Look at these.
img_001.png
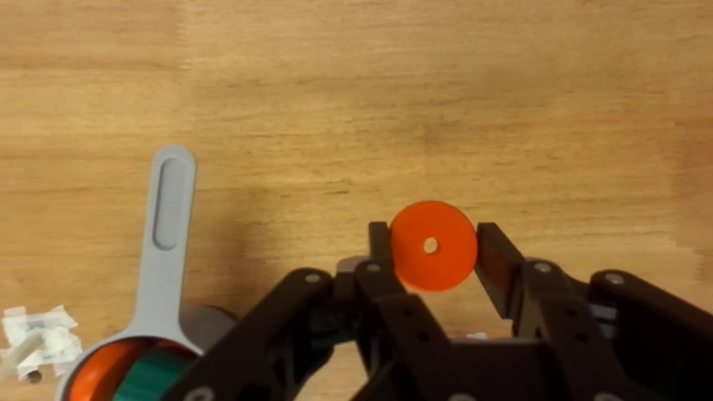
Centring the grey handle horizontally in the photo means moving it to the right.
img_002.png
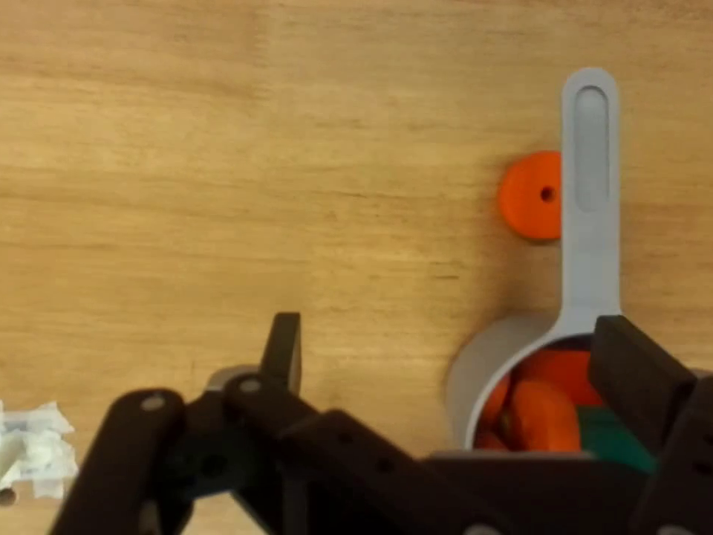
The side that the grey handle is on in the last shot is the right.
